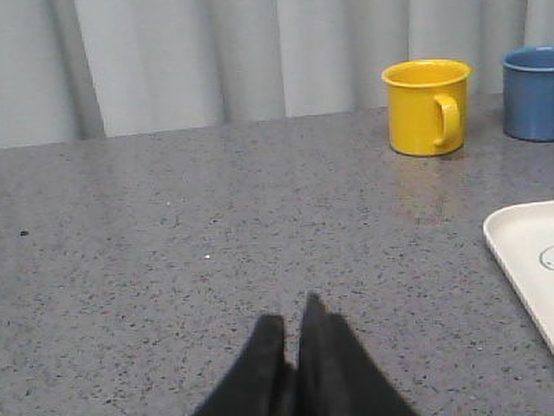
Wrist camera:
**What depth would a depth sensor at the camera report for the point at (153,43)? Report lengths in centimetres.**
70.8 centimeters

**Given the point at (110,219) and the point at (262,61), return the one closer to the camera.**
the point at (110,219)

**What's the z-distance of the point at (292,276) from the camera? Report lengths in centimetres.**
45.4 centimeters

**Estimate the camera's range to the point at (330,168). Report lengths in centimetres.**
61.2 centimeters

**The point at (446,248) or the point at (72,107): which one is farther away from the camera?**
the point at (72,107)

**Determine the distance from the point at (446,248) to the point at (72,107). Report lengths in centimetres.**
46.4 centimeters

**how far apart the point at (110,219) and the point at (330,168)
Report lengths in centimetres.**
19.6 centimeters

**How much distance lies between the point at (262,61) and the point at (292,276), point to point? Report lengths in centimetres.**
34.8 centimeters

